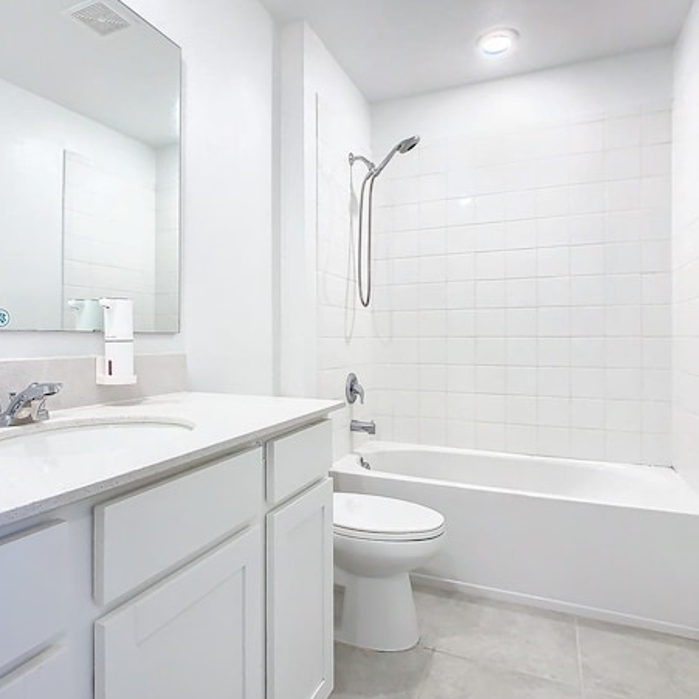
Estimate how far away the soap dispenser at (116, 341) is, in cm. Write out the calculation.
Edge pixels: (116, 298), (116, 385)
True size ≈ 21.9 cm
Size in the image = 385 - 298 = 87 px
Focal length ≈ 520 px
Depth = focal length · true size / size in the image = 520 · 21.9 / 87 = 130.9 cm
